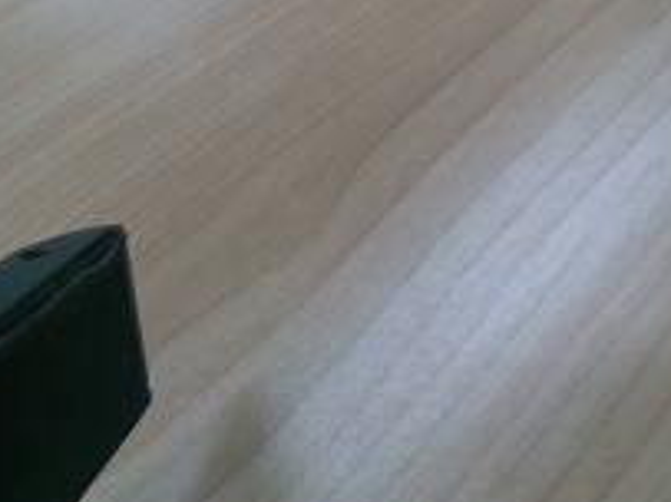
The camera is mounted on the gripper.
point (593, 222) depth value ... 12.6 centimeters
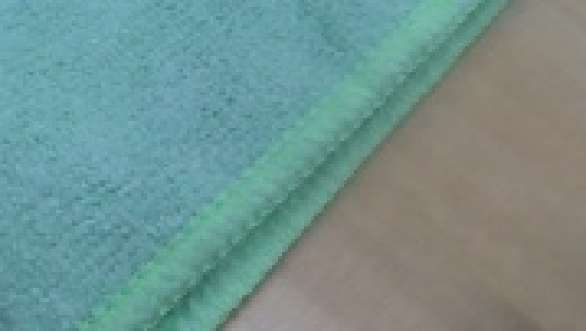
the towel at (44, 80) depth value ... 10.6 centimeters
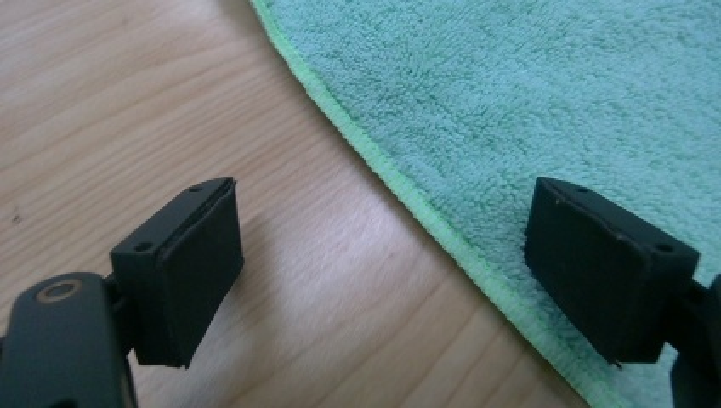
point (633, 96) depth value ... 11.0 centimeters
